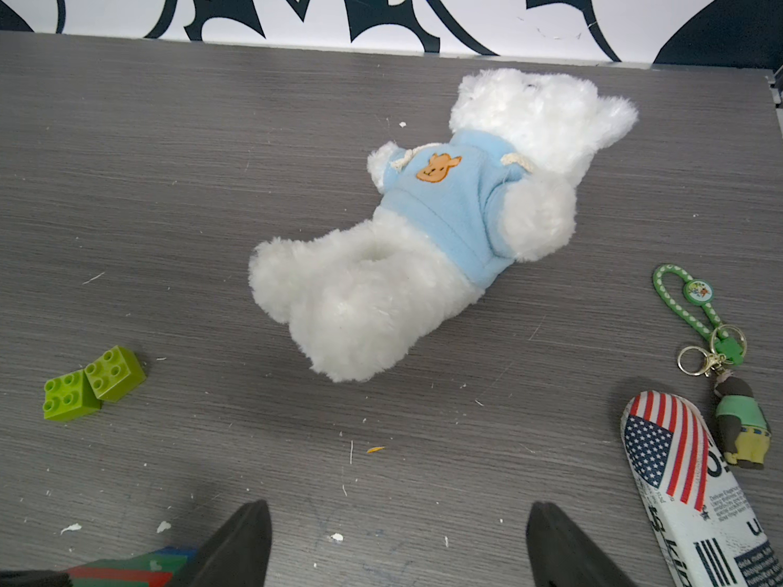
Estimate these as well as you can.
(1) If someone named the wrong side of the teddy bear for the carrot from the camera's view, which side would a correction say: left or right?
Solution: left
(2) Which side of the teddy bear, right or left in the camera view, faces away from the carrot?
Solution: right
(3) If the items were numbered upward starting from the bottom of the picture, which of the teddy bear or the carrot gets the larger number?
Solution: the teddy bear
